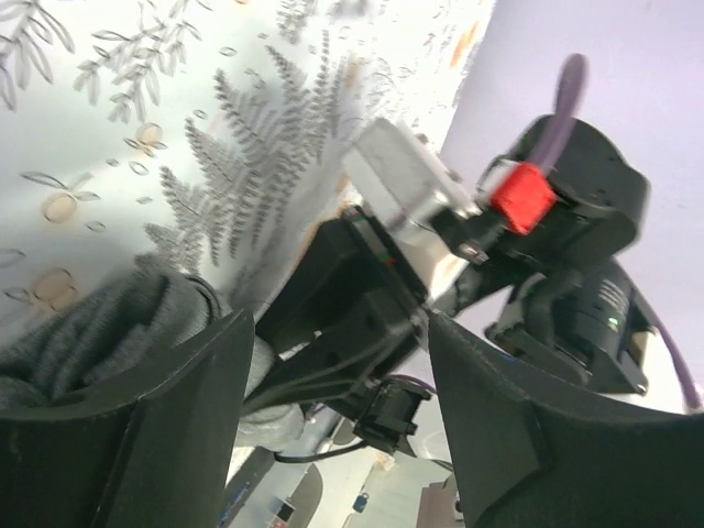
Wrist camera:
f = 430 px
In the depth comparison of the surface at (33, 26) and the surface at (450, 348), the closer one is the surface at (33, 26).
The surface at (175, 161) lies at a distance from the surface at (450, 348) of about 10.7 centimetres.
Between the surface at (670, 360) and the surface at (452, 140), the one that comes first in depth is the surface at (670, 360).
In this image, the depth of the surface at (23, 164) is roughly 10.0 centimetres.
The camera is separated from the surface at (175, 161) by 14.5 centimetres.
